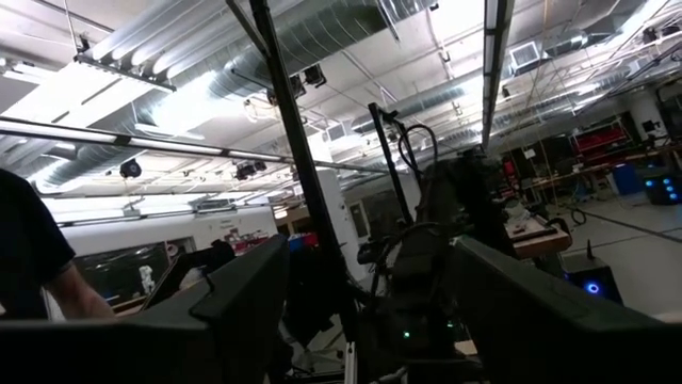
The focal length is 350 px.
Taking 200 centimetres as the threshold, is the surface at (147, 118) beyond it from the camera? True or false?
true
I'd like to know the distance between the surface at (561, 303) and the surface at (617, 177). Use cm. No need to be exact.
650 centimetres
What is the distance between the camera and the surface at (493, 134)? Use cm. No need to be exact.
558 centimetres
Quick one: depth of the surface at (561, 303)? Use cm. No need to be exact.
6 centimetres
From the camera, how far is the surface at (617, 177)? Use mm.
5108 millimetres
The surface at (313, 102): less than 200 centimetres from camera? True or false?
false
